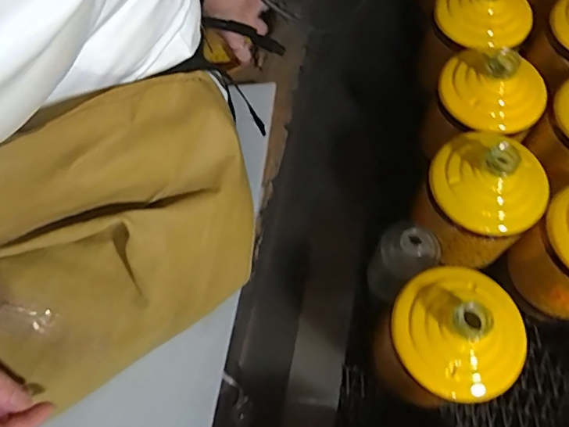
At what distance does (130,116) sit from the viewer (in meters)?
0.312

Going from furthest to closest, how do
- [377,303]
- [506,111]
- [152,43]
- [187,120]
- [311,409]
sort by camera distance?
[311,409], [377,303], [506,111], [187,120], [152,43]

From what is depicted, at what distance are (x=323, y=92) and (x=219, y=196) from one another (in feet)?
0.996

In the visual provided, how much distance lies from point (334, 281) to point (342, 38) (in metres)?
0.339

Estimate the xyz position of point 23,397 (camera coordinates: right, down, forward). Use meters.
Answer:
(-0.186, 0.131, 0.349)

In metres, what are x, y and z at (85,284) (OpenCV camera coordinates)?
(-0.156, 0.056, 0.384)

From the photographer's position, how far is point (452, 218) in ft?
1.352

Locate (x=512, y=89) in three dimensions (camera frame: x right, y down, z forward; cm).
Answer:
(20.9, -11.3, 44.7)

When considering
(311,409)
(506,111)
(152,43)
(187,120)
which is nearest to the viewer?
(152,43)

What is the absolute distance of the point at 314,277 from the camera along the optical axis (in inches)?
20.55

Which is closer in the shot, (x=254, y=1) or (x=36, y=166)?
(x=36, y=166)

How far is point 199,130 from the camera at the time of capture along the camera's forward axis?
374 mm

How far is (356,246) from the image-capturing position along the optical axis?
21.07 inches

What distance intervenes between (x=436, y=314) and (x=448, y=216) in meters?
0.096

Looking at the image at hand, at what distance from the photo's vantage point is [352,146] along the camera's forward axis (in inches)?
23.77

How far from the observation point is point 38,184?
333mm

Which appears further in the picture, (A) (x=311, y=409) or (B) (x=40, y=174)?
(A) (x=311, y=409)

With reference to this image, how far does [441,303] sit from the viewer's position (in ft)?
1.193

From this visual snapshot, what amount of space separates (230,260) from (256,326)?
103mm

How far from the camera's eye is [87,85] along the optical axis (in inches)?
11.38

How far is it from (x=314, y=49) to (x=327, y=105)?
0.291 ft

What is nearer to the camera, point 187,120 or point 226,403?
point 187,120

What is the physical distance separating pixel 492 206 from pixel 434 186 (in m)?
0.049
